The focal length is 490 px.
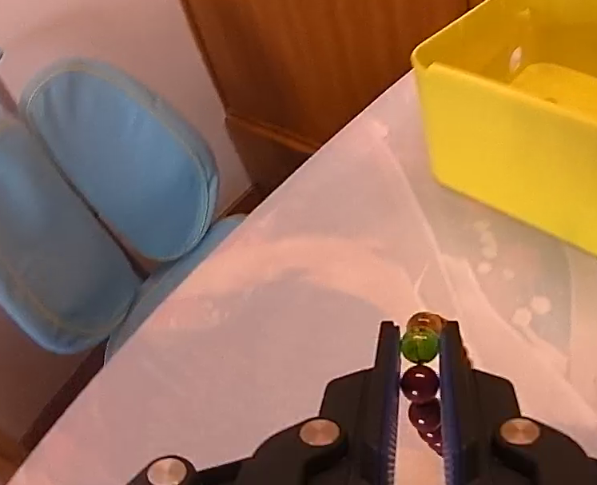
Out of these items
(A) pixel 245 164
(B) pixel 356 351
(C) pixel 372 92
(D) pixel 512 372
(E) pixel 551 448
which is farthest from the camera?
(A) pixel 245 164

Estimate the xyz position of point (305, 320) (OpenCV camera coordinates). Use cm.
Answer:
(0.4, 5.8, 36.4)

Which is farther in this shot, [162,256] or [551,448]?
[162,256]

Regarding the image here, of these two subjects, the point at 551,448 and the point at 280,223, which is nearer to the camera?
the point at 551,448

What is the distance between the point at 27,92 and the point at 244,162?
824mm

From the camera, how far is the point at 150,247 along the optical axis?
83.4cm

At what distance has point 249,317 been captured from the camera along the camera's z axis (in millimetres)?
381

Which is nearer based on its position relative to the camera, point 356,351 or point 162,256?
point 356,351

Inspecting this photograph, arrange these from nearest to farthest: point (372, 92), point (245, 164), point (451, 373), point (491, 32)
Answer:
point (451, 373)
point (491, 32)
point (372, 92)
point (245, 164)

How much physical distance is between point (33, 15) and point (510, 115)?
949 mm

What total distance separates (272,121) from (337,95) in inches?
11.46

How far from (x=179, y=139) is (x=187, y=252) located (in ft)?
0.72

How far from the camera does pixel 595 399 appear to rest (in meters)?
0.26

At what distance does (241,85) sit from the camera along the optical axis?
1.14 m

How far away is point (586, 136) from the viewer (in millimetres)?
247

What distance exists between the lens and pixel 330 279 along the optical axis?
380 millimetres

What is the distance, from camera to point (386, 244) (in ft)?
1.26

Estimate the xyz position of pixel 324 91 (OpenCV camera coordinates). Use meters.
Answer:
(0.044, -0.291, 0.920)

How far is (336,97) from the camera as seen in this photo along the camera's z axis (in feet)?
2.97

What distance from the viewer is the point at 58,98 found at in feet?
2.17

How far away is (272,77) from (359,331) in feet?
2.60

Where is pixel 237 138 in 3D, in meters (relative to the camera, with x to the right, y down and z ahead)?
(-0.172, -0.279, 1.320)

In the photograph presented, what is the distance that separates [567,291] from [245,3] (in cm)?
82.7
